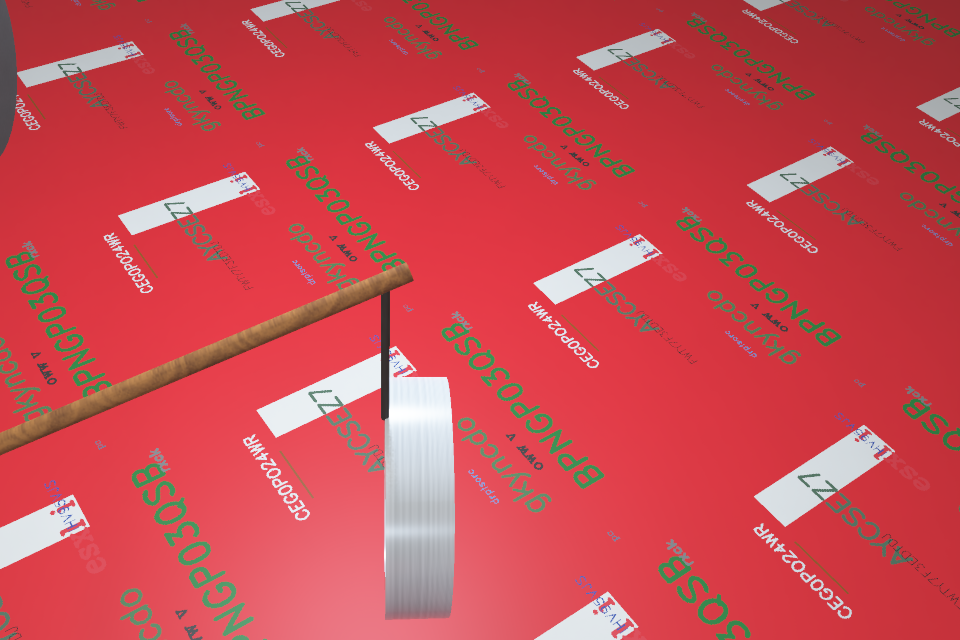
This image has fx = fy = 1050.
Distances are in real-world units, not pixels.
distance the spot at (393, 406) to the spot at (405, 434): 1.4 centimeters
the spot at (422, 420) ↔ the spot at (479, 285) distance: 45.3 centimeters
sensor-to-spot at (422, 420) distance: 37.7 centimeters
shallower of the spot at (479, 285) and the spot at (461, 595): the spot at (461, 595)
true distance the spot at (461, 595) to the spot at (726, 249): 39.4 centimeters
